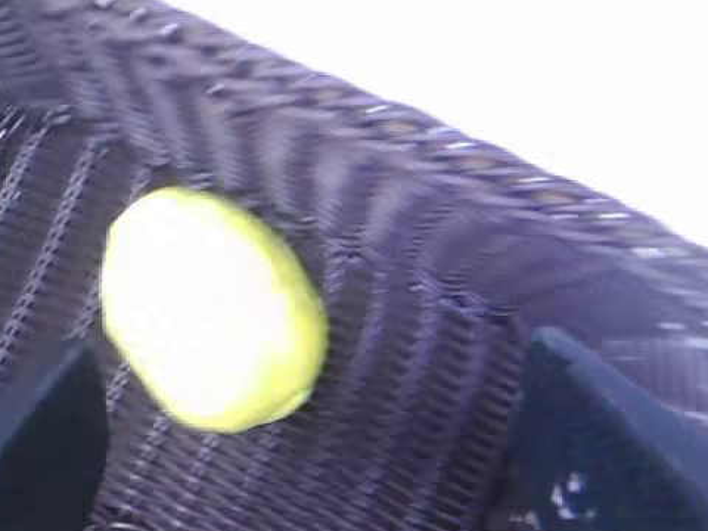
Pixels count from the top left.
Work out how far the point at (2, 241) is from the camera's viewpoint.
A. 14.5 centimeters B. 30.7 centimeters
B. 30.7 centimeters
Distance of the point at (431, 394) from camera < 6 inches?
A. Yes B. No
B. No
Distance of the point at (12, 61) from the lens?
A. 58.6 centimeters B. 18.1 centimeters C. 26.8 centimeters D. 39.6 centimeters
C. 26.8 centimeters
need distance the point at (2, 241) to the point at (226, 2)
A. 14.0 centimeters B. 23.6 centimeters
A. 14.0 centimeters
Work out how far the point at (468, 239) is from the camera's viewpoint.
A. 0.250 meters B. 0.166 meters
A. 0.250 meters
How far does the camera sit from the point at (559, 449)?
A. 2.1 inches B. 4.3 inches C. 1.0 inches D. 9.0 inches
B. 4.3 inches
